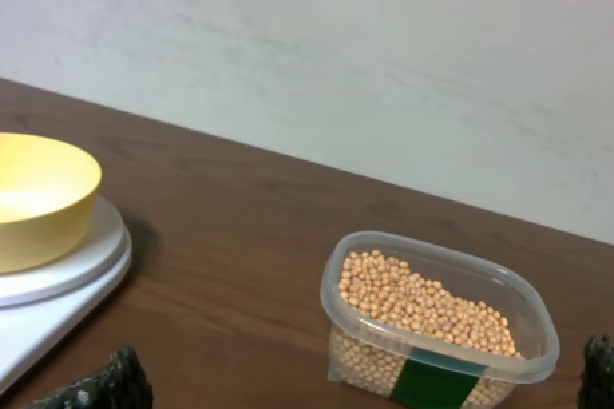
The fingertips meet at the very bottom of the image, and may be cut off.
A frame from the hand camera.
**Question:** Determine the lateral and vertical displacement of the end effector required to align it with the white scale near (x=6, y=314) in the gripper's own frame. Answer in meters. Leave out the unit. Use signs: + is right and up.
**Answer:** -0.212, -0.078

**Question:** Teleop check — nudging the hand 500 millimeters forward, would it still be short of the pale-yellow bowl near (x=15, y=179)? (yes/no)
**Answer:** No

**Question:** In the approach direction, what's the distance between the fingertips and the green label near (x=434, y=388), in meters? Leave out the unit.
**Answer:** 0.142

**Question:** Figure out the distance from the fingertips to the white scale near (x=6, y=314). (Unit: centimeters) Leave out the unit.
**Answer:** 26.7

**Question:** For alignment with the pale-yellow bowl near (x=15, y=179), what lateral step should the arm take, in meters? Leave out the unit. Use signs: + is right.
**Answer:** -0.247

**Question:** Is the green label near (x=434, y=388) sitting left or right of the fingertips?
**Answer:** right

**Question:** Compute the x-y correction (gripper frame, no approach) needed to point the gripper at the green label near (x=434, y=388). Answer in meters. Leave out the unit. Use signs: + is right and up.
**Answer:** 0.048, -0.132

